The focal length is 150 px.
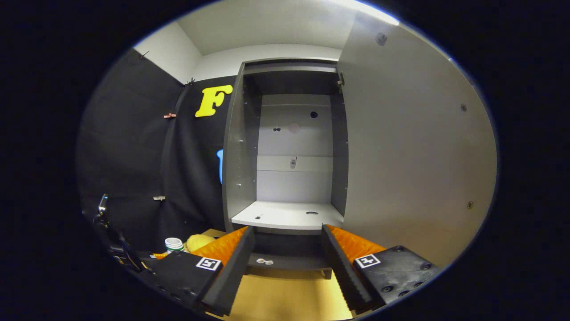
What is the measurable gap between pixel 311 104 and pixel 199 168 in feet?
2.745

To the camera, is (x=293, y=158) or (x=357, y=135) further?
(x=293, y=158)

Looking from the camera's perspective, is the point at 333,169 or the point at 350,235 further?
the point at 333,169

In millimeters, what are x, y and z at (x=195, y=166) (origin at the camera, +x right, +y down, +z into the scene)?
(-620, 19, 845)

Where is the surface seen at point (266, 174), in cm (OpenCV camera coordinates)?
(-9.4, 5.9, 67.6)

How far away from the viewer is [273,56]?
109.4 cm

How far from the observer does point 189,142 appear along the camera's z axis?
858mm

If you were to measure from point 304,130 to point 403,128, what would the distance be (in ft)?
1.776

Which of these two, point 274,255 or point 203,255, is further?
point 274,255

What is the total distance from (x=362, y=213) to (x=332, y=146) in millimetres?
450

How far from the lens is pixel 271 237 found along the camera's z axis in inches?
25.34

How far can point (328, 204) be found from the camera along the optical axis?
2.024ft

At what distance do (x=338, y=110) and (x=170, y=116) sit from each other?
3.938 ft

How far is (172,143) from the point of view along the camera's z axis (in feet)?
2.743

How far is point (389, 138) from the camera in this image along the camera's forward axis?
0.659ft

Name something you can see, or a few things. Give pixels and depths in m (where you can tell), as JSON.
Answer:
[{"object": "cabinet door", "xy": [414, 156]}, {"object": "grey cabinet", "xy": [240, 147], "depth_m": 0.482}]

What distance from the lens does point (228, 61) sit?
990 millimetres

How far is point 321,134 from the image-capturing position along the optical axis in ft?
2.215
